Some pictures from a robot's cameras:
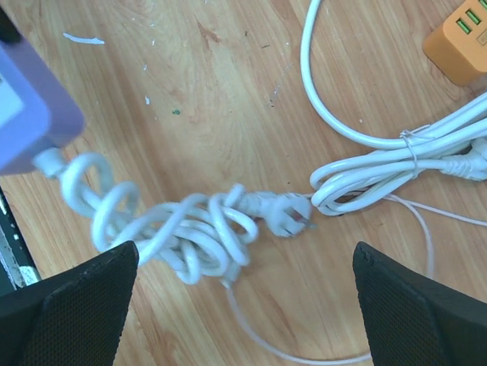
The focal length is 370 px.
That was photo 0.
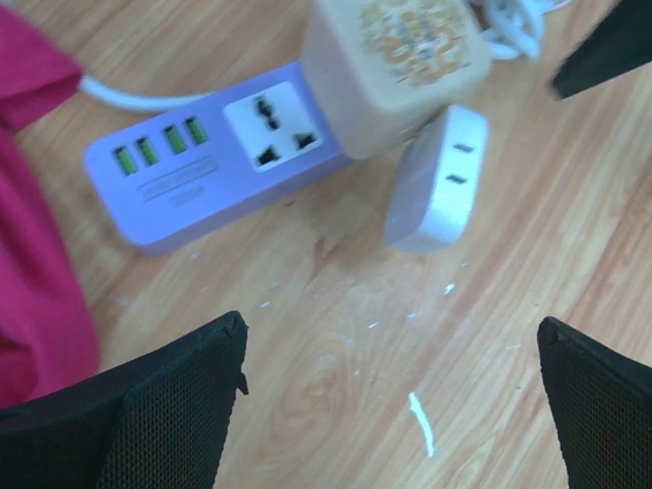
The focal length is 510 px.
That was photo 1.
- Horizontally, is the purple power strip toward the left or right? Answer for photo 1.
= left
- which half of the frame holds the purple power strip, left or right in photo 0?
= left
